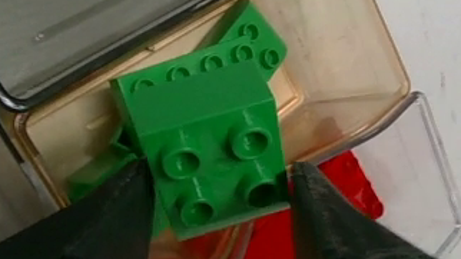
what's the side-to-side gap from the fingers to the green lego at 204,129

left by 0.004 m

